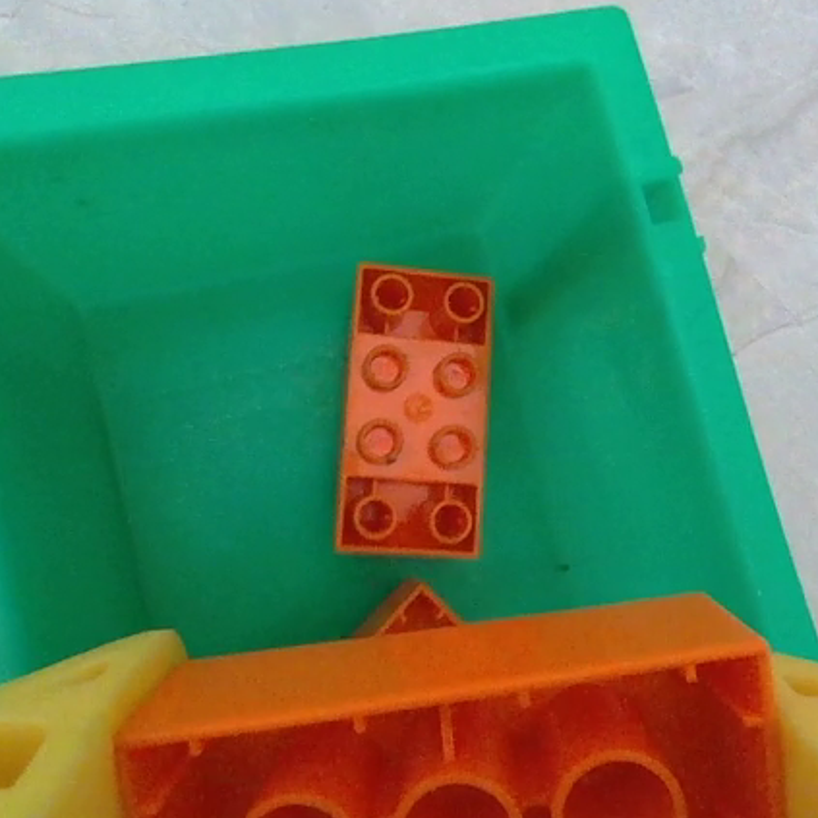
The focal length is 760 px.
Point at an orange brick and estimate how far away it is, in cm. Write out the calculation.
Pixel: (447, 677)
Opposite edges: (124, 728), (780, 728)
Apparent size = 780 - 124 = 656 px
Real size: about 6.0 cm
Depth = focal length * real size / apparent size = 760 * 6.0 / 656 = 7.0 cm
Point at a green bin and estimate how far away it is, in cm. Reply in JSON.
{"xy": [233, 97], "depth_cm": 11.0}
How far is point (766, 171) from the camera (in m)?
0.22
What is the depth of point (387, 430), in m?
0.17
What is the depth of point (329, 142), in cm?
12.4
